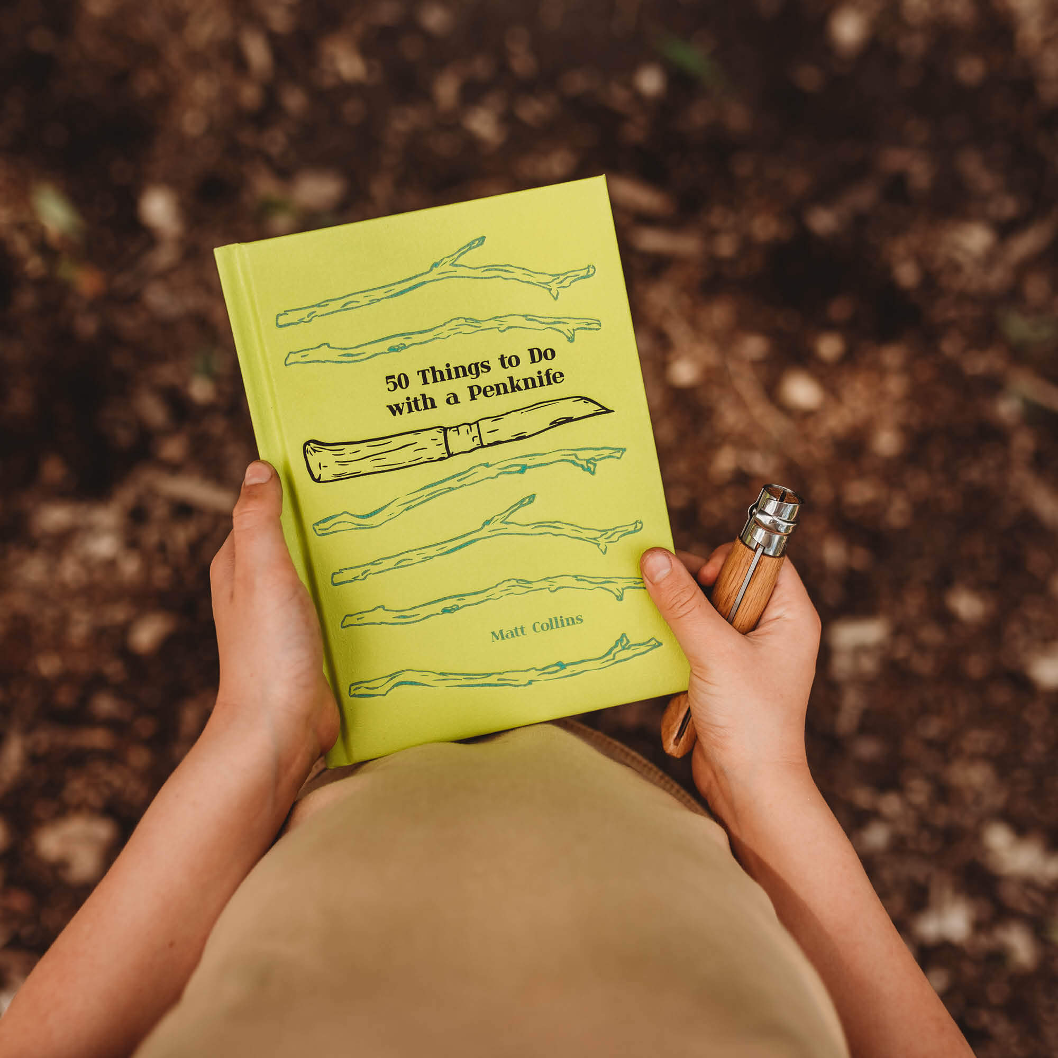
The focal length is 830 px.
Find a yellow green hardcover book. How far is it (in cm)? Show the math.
Pixel: (461, 460)
Opposite edges: (406, 215), (516, 722)
Size in pixels = sqrt((516 - 406)^2 + (722 - 215)^2) = 519 px
Physical size: about 18.6 cm
Depth = focal length * physical size / size in pixels = 830 * 18.6 / 519 = 29.7 cm
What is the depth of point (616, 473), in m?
0.304
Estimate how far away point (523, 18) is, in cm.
39.3
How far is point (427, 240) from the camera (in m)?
0.292
